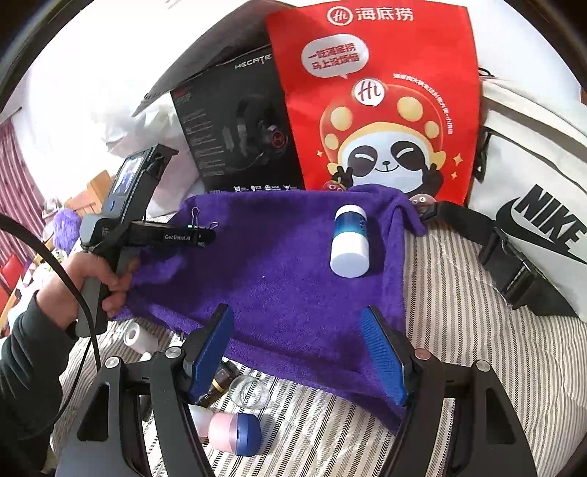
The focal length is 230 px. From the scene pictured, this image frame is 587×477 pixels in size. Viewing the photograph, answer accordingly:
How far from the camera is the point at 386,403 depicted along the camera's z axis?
10.3 cm

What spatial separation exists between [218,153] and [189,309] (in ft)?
0.829

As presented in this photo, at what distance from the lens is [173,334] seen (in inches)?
7.99

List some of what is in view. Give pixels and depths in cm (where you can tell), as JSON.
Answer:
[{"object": "red bag", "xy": [378, 99], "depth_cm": 19.1}, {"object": "white-and-blue bottle", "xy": [351, 241], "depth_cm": 19.8}, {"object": "glass", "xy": [250, 393]}, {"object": "pink-and-blue bottle", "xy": [239, 433], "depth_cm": 11.0}]

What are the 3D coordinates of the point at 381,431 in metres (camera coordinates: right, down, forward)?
(0.057, 0.125, 0.109)

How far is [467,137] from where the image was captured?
17.3 cm

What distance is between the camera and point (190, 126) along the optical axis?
1.014 ft

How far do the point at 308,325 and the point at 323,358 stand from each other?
0.110 feet

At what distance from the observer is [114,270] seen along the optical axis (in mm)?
180

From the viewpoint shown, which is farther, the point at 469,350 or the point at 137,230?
the point at 137,230

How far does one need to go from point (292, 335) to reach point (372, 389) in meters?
0.086

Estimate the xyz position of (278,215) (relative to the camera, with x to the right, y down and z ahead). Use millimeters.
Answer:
(-26, -45, 301)

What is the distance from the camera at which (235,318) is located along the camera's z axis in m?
0.202

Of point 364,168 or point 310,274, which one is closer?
point 310,274

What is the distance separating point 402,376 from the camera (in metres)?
0.064

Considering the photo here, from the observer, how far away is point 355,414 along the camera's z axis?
0.404 ft

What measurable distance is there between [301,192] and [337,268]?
0.405 ft

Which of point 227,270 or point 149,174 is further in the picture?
point 227,270
